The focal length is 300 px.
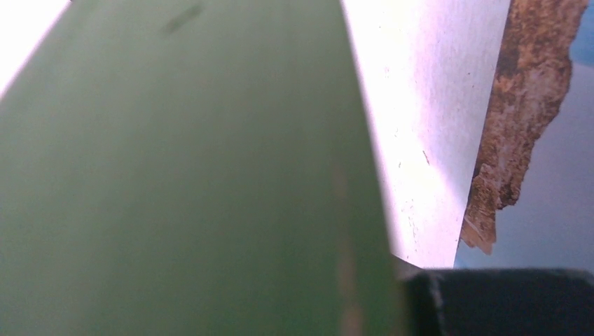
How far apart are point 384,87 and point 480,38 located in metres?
0.090

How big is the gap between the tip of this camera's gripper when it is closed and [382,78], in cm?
8.8

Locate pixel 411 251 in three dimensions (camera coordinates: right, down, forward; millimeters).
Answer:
(68, 50, 182)

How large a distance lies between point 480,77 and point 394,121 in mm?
81

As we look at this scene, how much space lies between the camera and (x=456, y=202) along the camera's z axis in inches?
4.61

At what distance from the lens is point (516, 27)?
0.198 feet

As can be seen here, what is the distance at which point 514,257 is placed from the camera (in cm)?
7.7

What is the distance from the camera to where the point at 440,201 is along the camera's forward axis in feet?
0.428

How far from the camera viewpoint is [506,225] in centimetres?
7.6

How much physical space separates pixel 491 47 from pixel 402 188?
0.347ft

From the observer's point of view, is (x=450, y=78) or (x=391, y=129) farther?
(x=391, y=129)

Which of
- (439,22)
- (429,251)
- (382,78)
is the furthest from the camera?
(382,78)

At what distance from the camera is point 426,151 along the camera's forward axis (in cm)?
13.4

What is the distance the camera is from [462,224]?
0.095 metres

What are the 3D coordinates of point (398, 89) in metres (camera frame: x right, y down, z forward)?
(0.050, -0.040, 0.154)

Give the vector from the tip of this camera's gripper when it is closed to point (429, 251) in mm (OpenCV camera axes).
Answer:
(68, 26, 4)

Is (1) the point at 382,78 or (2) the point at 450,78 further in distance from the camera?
(1) the point at 382,78

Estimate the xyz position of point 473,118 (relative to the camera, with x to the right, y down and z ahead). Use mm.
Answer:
(55, -16, 95)

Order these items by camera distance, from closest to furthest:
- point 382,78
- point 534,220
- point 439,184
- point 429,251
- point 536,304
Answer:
point 536,304, point 534,220, point 439,184, point 429,251, point 382,78

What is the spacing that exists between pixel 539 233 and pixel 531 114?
0.027 m

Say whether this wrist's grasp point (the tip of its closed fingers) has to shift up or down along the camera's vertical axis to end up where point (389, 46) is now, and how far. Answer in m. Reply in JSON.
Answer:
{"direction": "up", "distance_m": 0.078}

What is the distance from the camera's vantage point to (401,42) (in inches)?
5.45

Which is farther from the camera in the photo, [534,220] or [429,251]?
[429,251]

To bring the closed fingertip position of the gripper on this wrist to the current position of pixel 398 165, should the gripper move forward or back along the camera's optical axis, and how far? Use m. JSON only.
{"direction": "forward", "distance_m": 0.027}

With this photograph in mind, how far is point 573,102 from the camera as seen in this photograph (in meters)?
0.054

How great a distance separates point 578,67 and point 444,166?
72 mm
